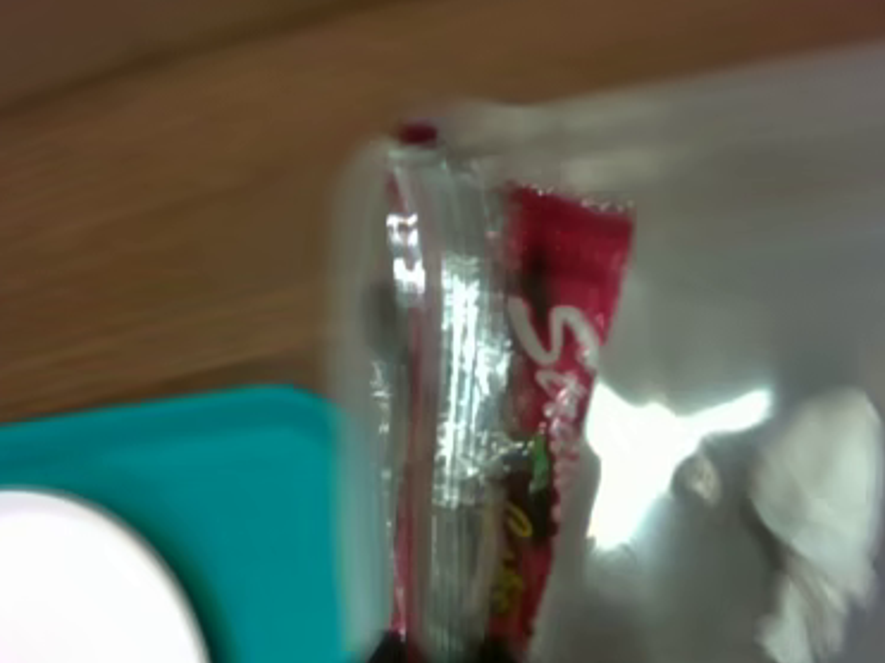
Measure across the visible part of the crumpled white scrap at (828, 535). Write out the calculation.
Actual span ≈ 3.3 cm
Opposite edges: (769, 535), (881, 535)
Span in pixels = 881 - 769 = 112 px
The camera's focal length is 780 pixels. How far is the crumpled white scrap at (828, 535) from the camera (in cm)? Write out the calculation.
Depth = focal length · actual span / span in pixels = 780 · 3.3 / 112 = 23.0 cm
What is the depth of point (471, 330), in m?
0.083
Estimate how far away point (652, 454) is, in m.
0.282
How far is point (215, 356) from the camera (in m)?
0.329
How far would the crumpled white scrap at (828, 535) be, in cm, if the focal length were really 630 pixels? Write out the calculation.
Depth = focal length · actual span / span in pixels = 630 · 3.3 / 112 = 18.6 cm
